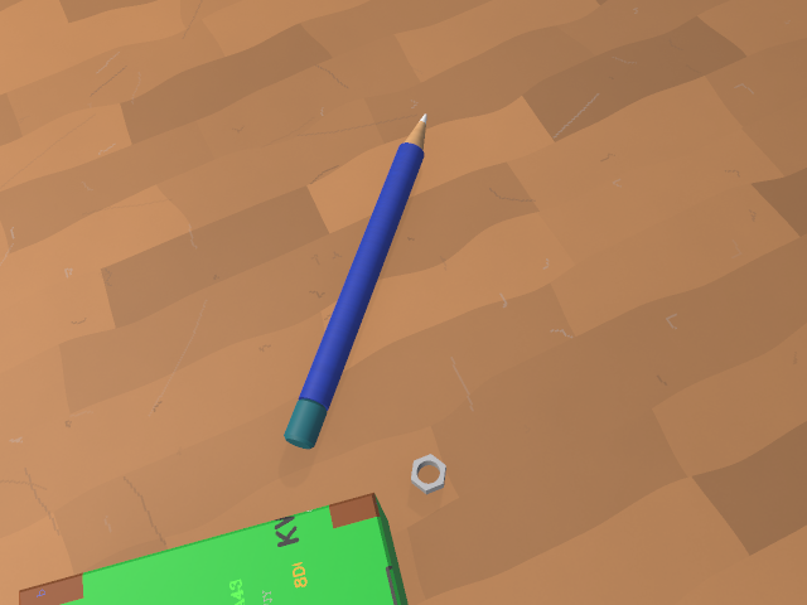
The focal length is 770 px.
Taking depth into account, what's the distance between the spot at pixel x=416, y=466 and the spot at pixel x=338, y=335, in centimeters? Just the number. 5
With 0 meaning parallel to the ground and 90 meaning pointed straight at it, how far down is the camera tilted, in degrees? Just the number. 62
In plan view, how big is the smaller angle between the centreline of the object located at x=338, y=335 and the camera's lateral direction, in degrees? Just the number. 72
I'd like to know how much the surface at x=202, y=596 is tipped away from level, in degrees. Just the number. 0
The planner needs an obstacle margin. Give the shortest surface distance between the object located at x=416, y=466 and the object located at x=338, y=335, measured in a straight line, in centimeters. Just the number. 3
